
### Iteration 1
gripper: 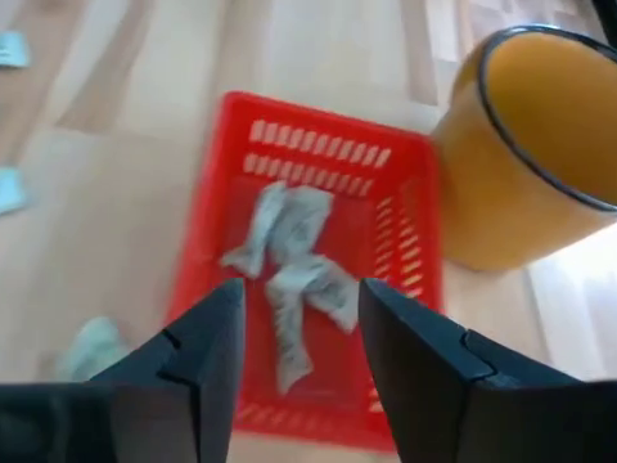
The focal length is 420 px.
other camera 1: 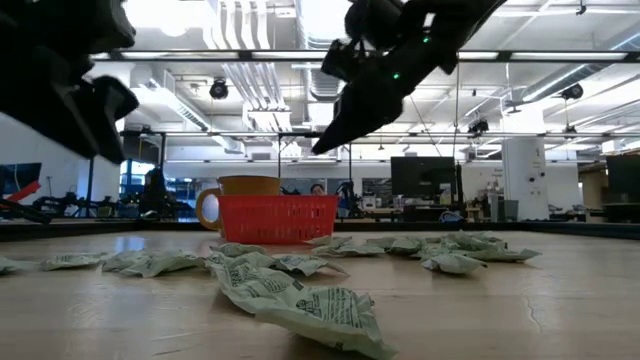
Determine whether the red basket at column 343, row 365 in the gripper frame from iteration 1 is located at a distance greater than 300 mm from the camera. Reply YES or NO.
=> NO.

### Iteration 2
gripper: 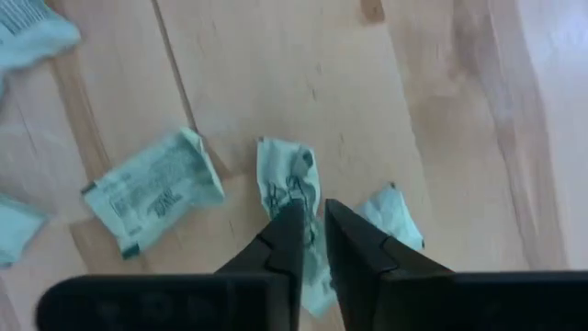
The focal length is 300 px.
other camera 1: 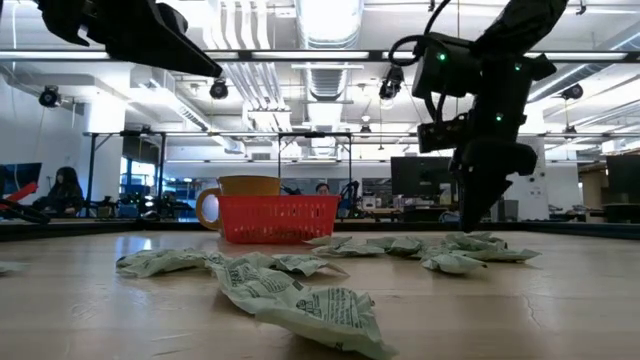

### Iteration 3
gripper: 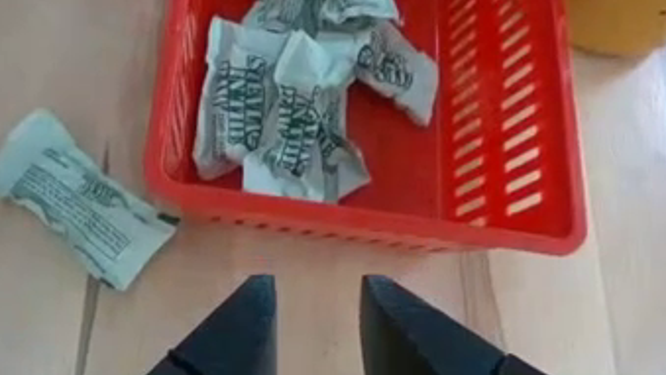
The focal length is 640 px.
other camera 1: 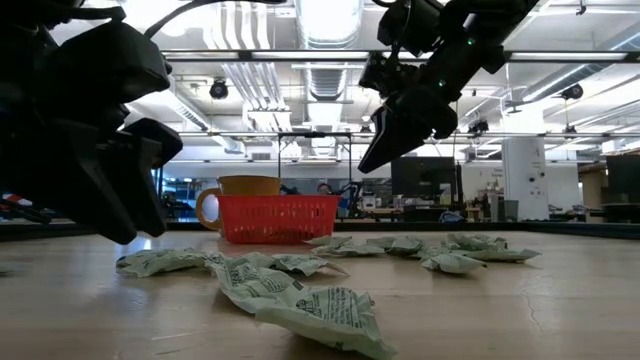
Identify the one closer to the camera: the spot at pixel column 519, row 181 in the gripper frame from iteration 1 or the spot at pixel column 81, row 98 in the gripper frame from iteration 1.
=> The spot at pixel column 519, row 181 in the gripper frame from iteration 1.
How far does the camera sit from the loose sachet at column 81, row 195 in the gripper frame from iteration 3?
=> ~183 mm.
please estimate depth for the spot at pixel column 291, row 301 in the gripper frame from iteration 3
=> ~199 mm.
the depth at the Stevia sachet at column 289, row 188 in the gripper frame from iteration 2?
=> ~116 mm.
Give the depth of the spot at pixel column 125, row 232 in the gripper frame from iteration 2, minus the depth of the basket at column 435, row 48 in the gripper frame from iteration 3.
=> -132 mm.
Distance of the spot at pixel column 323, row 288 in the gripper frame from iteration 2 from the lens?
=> ~122 mm.
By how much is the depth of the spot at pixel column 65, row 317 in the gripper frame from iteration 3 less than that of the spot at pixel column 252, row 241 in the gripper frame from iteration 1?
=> 40 mm.
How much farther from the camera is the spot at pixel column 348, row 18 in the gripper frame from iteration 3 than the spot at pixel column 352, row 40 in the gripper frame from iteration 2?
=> 92 mm.
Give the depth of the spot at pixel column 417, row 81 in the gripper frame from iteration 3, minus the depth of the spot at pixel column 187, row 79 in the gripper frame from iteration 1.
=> -44 mm.
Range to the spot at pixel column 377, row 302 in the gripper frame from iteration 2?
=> ~61 mm.
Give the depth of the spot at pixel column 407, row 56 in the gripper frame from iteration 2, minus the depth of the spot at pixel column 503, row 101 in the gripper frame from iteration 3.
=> -88 mm.
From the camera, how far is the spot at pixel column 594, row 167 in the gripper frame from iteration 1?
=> ~244 mm.
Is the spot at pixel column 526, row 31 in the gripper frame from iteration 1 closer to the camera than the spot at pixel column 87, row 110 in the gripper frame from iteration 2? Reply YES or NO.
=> NO.
